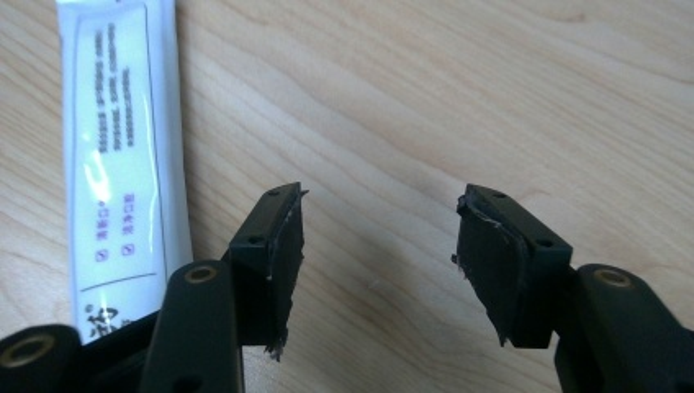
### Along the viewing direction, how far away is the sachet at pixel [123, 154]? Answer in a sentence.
The distance between the lens and the sachet at pixel [123, 154] is 110 mm.

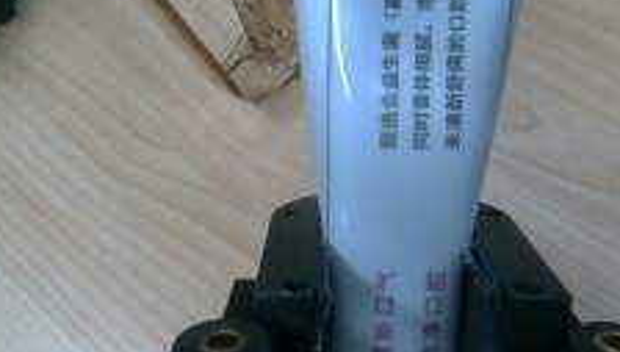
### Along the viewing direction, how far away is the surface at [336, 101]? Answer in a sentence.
The distance between the lens and the surface at [336, 101] is 79 mm.

